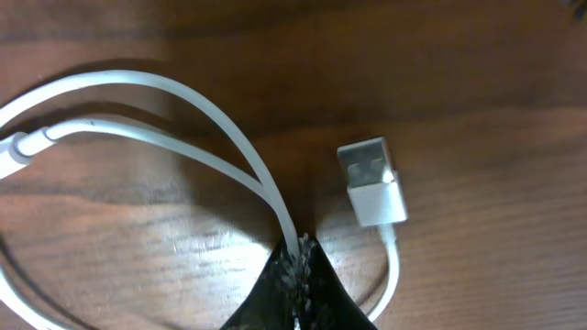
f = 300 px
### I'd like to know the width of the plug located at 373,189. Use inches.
0.6 in

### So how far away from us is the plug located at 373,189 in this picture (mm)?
88 mm

